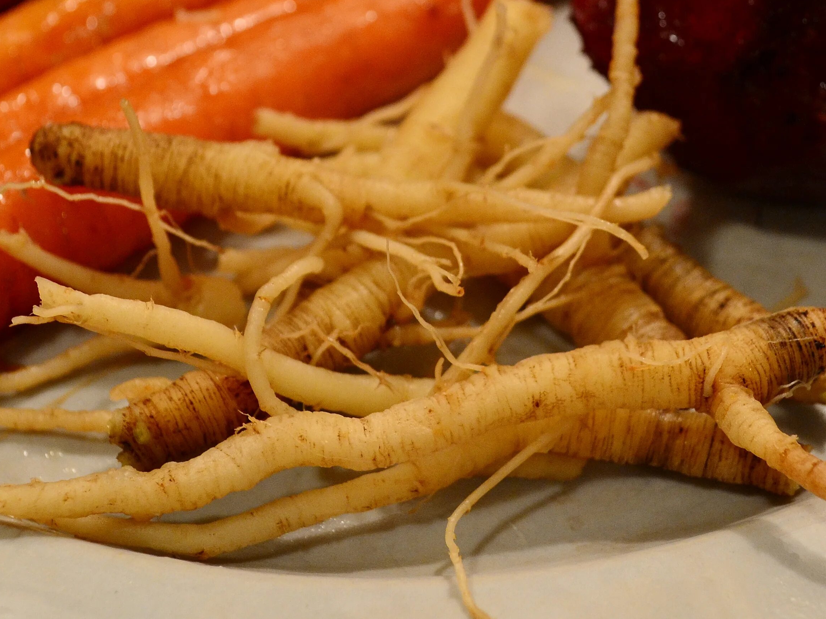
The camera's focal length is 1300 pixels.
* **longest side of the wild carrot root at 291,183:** 9.0 centimeters
